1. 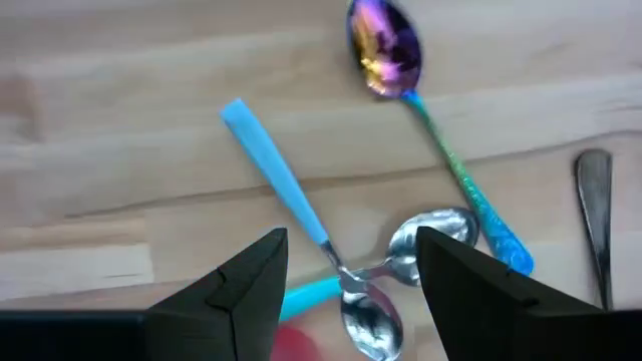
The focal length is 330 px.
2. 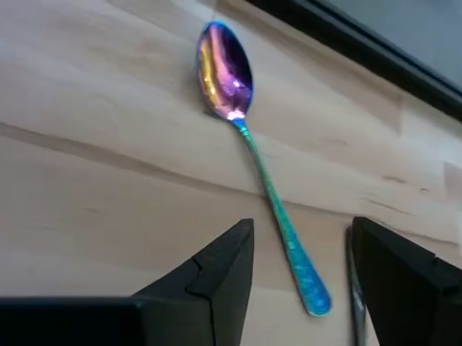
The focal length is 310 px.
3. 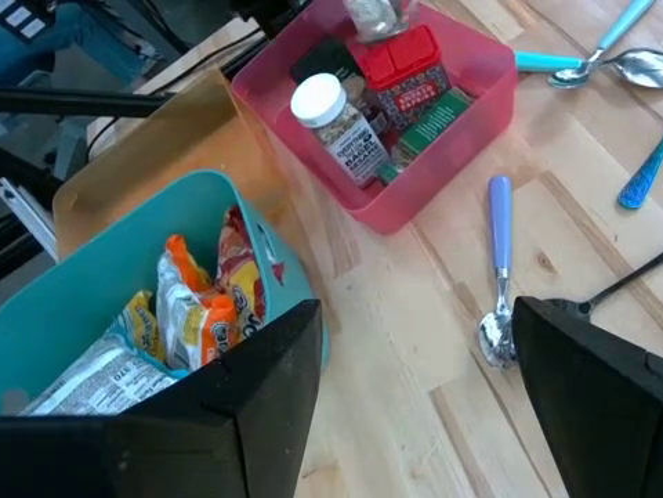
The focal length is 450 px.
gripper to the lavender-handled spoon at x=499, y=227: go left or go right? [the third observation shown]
right
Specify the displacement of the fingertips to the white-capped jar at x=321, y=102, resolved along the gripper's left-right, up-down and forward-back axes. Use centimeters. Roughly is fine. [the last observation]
6 centimeters to the left, then 4 centimeters up, then 27 centimeters forward
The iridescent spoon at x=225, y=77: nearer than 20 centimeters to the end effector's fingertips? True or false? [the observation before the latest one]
true
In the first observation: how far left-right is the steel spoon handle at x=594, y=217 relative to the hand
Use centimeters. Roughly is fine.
14 centimeters to the right
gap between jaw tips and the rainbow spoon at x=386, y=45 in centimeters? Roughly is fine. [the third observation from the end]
about 10 centimeters
